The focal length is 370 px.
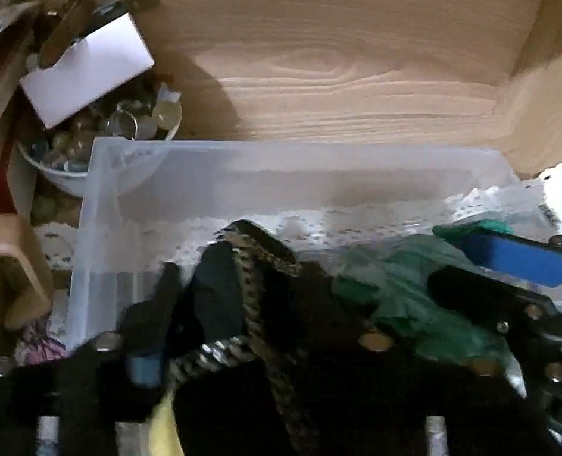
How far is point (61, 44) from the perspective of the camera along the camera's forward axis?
137mm

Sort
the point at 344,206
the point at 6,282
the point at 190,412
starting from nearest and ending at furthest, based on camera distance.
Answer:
the point at 190,412
the point at 6,282
the point at 344,206

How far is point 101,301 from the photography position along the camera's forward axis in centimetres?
11.8

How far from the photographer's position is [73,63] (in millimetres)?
152

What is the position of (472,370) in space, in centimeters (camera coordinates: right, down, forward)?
(4.6, 3.5, 7.4)

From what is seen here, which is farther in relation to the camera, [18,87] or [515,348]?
[18,87]

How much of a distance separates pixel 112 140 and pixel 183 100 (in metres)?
0.14

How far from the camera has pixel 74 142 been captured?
0.579ft

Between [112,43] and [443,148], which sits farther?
[443,148]

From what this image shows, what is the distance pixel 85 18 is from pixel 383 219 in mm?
234

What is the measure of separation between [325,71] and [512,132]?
0.925 feet

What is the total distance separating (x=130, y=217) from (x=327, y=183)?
0.12 m

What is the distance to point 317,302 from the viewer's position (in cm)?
9.8

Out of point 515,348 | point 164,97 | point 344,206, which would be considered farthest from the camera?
point 344,206

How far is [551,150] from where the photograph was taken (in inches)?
13.57

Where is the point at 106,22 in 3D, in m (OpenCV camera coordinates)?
(-0.089, -0.104, 0.150)

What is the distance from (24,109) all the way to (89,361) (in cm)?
16.7

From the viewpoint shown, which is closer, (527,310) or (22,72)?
(527,310)

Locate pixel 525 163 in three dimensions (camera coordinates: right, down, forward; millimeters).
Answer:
(313, -69, 383)

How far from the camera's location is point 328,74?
302mm

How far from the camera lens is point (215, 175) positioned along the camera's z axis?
183 mm

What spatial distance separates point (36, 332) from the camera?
0.15m

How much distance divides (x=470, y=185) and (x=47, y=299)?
283 mm
